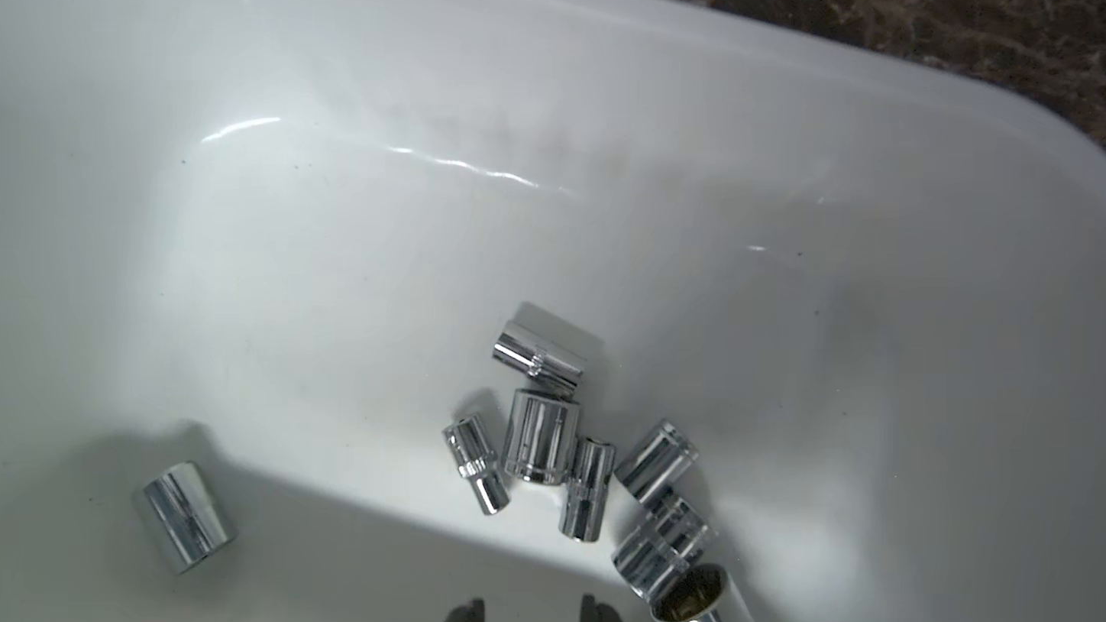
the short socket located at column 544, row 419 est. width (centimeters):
2
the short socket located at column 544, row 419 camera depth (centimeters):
15
